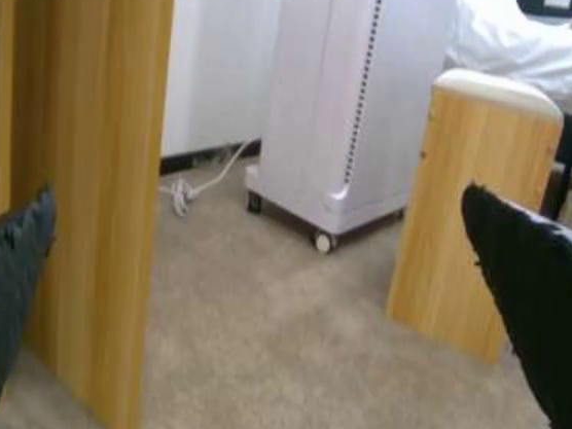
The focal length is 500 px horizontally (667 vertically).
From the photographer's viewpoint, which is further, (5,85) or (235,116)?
(235,116)

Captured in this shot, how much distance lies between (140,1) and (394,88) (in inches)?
37.11

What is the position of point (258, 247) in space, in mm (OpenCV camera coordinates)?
(-73, 63, 1289)

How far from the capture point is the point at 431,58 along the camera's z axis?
1.498 metres

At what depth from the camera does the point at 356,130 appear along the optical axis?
1258 millimetres

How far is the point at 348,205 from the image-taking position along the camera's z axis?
1333mm

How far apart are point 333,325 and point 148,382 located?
0.425 m

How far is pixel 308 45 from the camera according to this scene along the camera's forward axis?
1.292 metres

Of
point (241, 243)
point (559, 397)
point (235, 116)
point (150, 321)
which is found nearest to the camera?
point (559, 397)

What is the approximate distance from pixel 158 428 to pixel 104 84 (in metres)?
0.377

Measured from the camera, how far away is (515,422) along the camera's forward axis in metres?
0.927

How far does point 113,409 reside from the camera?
0.662m

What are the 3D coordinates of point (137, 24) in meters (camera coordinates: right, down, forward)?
(-0.168, -0.162, 0.542)

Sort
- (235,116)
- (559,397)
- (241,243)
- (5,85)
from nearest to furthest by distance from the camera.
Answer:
(559,397) < (5,85) < (241,243) < (235,116)

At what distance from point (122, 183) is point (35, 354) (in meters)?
0.332

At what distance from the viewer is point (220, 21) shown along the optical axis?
1.601m

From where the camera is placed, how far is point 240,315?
1006mm

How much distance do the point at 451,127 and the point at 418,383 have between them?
0.382 metres

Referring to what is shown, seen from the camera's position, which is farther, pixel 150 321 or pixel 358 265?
pixel 358 265

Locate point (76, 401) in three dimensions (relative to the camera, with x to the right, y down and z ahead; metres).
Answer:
(-0.311, 0.209, 0.706)

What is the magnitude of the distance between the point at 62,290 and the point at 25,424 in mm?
147

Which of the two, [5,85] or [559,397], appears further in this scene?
[5,85]

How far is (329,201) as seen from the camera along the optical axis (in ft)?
4.296
